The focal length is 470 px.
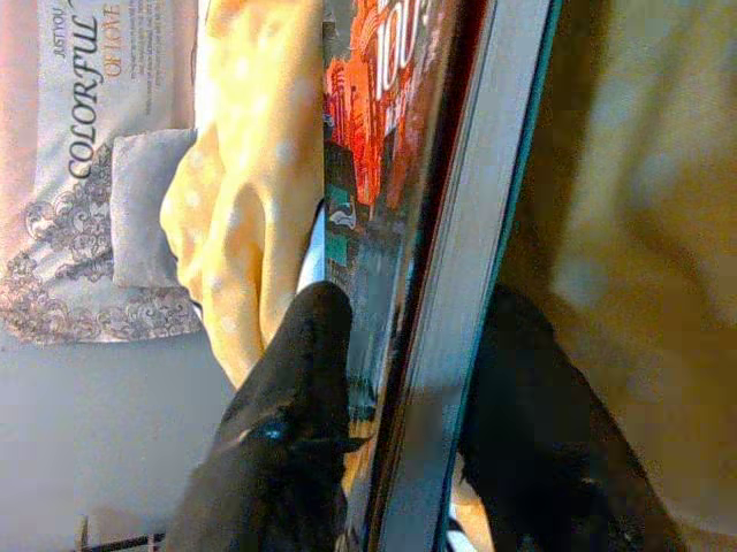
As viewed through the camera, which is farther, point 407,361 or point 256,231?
point 256,231

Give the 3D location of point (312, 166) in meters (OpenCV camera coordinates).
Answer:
(-0.024, -0.045, 0.202)

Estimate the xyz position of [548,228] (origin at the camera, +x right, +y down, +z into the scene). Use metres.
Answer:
(0.036, -0.008, 0.094)

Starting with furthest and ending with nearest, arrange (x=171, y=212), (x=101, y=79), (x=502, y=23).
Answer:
(x=101, y=79) > (x=171, y=212) > (x=502, y=23)

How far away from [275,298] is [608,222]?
0.536ft

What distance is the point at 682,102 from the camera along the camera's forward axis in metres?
0.077

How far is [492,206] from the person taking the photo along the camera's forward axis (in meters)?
0.069

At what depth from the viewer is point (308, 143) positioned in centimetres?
19.6

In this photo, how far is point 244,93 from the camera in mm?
219

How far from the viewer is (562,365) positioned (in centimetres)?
6.8

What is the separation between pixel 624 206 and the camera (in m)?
0.084

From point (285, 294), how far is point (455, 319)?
16.0cm

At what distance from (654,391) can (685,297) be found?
0.71 inches

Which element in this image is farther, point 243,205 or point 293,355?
point 243,205

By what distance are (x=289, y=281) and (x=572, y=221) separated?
15.1 cm

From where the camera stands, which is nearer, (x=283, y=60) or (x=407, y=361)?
(x=407, y=361)

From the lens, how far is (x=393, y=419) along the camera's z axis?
0.243ft

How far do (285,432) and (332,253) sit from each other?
11.9 centimetres

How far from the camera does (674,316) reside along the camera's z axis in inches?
3.23

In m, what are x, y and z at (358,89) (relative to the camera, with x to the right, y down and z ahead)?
(-0.002, -0.051, 0.131)

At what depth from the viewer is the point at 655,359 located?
0.277 ft

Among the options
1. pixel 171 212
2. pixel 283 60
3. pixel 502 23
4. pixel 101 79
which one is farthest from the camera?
pixel 101 79

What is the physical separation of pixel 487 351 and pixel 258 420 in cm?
3.5
